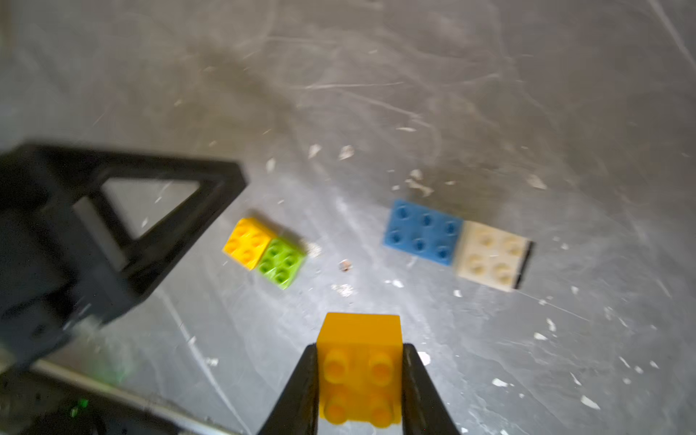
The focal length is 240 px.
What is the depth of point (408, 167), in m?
0.222
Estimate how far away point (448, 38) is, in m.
0.214
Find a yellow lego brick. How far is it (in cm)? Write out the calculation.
Location: (359, 342)
Opposite edges: (318, 369), (401, 371)
Apparent size = √((401 - 318)² + (371 - 369)²) = 83 px
Physical size ≈ 2.7 cm
Depth = focal length · physical size / apparent size = 240 · 2.7 / 83 = 7.8 cm
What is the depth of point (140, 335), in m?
0.253
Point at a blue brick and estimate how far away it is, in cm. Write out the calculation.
Location: (424, 231)
Opposite edges: (389, 221), (456, 243)
Apparent size = √((456 - 389)² + (243 - 221)²) = 71 px
Physical size ≈ 4.7 cm
Depth = focal length · physical size / apparent size = 240 · 4.7 / 71 = 15.9 cm
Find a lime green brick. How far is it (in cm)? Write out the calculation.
Location: (281, 260)
Opposite edges: (269, 279), (292, 245)
Apparent size = √((292 - 269)² + (279 - 245)²) = 41 px
Physical size ≈ 3.7 cm
Depth = focal length · physical size / apparent size = 240 · 3.7 / 41 = 21.7 cm
